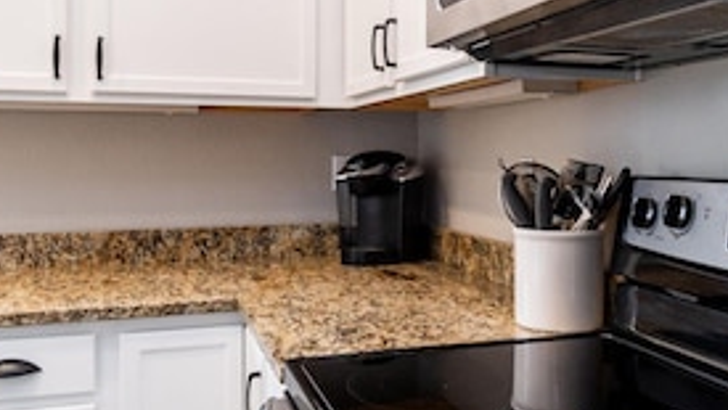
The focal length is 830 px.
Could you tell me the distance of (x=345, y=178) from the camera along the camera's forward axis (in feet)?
7.66

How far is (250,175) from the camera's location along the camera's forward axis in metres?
2.56

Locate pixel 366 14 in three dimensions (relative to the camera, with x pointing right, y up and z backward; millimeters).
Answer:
(14, 472, -2054)

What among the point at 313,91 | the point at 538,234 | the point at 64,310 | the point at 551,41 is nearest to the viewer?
the point at 551,41

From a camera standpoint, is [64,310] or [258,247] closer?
[64,310]

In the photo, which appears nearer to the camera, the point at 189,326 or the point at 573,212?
the point at 573,212

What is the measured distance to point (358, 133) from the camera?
2.64 metres

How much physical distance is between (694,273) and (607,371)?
191mm

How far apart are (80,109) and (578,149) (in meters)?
1.40

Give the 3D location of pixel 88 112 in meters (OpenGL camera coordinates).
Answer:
(-0.76, 0.26, -2.44)

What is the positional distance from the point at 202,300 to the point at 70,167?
0.78 meters

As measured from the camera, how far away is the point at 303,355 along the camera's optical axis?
133 cm

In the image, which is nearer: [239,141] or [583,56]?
[583,56]

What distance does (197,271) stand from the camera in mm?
2358

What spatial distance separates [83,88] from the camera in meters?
2.12

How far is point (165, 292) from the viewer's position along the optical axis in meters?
1.99

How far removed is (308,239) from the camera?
2580 millimetres

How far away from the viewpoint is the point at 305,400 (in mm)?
1119

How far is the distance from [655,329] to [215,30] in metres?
1.40

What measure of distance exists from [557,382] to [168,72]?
139 cm

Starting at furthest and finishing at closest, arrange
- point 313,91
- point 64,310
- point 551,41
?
point 313,91
point 64,310
point 551,41

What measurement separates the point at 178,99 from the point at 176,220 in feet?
1.56

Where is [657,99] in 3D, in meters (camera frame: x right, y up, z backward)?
(0.52, 0.19, -1.39)
